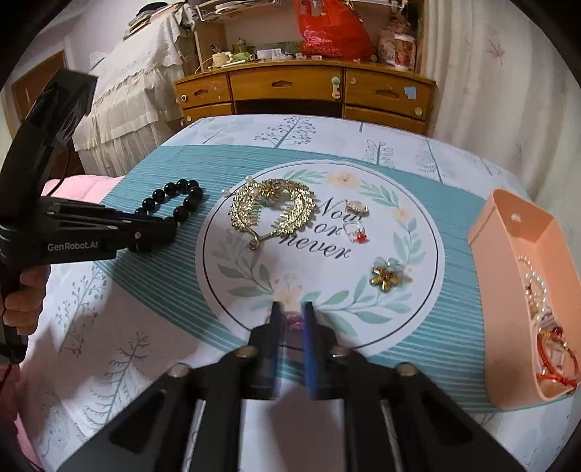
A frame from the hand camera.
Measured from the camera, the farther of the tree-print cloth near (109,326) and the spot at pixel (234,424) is the tree-print cloth near (109,326).
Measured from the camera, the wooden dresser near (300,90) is 71.7 cm away.
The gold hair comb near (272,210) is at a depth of 18.8 cm.
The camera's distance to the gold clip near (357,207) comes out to 18.0 cm.
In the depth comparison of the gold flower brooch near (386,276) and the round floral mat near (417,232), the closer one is the gold flower brooch.
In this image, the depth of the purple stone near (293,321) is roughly 12.8 cm.
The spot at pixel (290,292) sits 14.1 cm from the camera.
